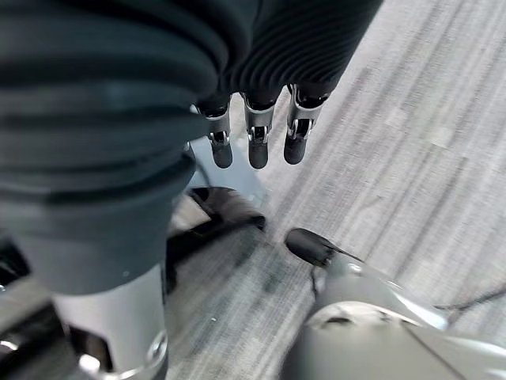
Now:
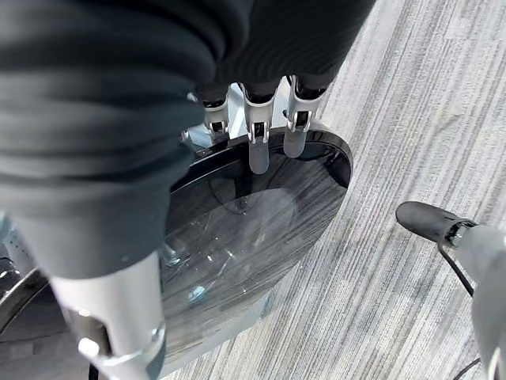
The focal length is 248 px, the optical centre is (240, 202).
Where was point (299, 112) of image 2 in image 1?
on the gripper
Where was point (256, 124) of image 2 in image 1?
on the gripper
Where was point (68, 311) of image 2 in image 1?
on the gripper
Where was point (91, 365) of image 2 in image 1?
out of view
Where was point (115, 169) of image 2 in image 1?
on the gripper
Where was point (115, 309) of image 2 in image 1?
on the gripper
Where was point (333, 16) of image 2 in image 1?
on the gripper
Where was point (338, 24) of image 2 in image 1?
on the gripper
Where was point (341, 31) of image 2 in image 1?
on the gripper
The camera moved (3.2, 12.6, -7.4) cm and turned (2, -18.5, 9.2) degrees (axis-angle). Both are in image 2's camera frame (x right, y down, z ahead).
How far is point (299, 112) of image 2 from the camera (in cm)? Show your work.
In image 1: it moves with the camera, so can't triangulate
Depth ≈ 13.8 cm
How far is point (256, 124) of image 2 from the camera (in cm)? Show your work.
In image 1: it moves with the camera, so can't triangulate
Depth ≈ 14.6 cm
